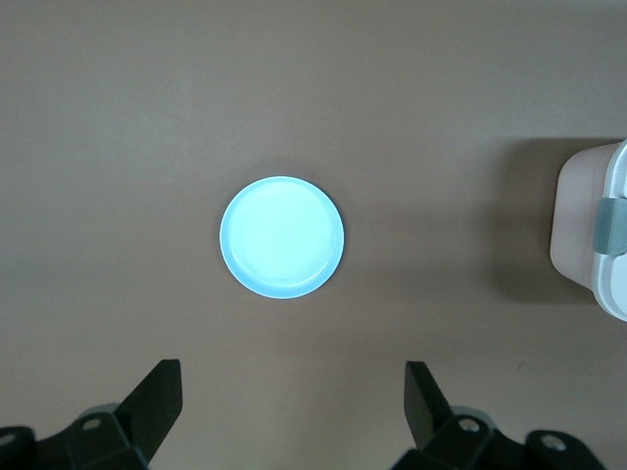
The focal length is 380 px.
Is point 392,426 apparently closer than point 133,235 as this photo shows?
No

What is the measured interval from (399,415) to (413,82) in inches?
21.07

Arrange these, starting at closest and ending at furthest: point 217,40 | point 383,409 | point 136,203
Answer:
point 217,40 → point 136,203 → point 383,409

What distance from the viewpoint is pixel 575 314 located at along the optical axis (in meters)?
0.611

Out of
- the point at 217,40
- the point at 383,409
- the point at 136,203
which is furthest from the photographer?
the point at 383,409

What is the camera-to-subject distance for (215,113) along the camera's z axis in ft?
1.827

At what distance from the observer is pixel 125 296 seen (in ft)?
1.985

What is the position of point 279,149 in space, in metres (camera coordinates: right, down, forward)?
(-0.055, -0.134, 0.566)

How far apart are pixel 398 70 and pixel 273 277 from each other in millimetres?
359

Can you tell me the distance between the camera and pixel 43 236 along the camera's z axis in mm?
588

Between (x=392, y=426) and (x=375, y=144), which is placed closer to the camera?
(x=375, y=144)

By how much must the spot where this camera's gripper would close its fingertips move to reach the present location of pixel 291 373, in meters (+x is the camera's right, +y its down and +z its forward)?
(-0.031, 0.160, 0.463)

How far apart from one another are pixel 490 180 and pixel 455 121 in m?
0.104

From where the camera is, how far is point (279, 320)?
2.007 feet

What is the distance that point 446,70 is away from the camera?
547 mm

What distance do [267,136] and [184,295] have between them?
0.282 m

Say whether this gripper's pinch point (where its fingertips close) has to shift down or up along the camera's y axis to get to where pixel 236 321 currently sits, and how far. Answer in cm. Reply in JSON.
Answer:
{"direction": "down", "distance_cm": 7.1}

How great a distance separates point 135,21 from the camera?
535 mm

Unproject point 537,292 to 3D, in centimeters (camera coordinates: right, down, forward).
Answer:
(35.3, 8.5, 60.4)

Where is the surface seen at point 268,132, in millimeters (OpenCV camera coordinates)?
(-71, -158, 562)

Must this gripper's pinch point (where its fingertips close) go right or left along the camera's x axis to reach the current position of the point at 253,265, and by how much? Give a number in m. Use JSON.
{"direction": "left", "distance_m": 0.089}

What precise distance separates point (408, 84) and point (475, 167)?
0.525 ft

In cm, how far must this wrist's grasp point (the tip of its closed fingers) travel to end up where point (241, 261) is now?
44.1

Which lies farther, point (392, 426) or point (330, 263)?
point (392, 426)

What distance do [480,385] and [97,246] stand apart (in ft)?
2.172

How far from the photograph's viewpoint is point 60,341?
618 mm

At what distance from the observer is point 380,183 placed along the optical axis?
575 millimetres
